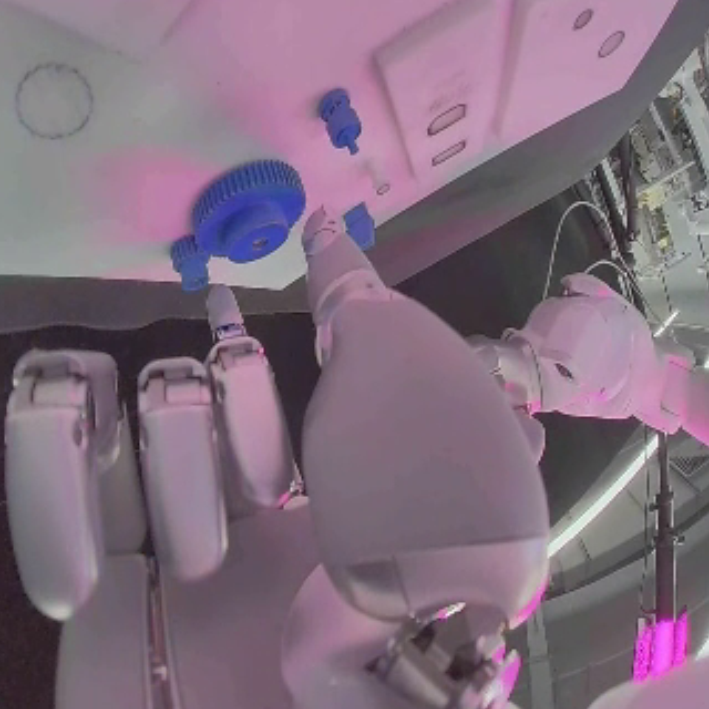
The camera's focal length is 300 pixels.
1. What is the distance between the camera and the blue gear at 251,209? Round it.
~0.14 m
2. Is the blue gear at 251,209's width under 0.1 m?
yes
